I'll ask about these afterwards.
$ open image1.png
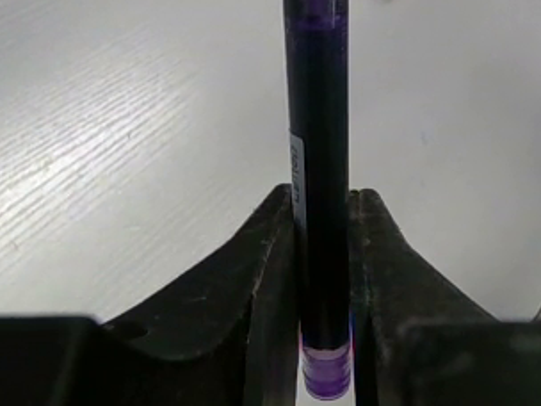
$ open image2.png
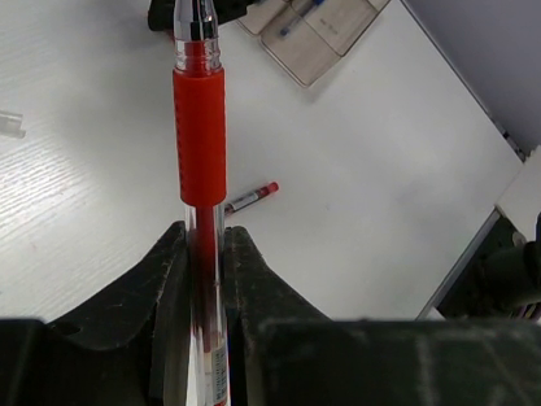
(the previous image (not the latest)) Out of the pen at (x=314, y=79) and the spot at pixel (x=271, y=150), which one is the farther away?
the spot at pixel (x=271, y=150)
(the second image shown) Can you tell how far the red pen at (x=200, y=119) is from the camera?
~10.1 cm
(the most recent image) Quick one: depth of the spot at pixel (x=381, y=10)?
~67.8 cm
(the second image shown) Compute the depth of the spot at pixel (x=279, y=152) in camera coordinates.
~49.9 cm
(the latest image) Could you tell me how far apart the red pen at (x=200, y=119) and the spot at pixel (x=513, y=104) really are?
~78.1 cm
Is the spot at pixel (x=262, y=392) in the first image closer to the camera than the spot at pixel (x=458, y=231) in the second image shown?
yep
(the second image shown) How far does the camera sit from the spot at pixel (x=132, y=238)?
~38.4 cm
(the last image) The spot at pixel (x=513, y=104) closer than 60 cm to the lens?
nope
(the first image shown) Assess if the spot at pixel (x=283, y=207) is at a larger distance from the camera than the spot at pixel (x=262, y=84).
nope
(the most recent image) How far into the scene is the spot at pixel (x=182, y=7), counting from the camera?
~9.2 cm
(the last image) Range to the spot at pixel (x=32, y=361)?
~3.2 cm
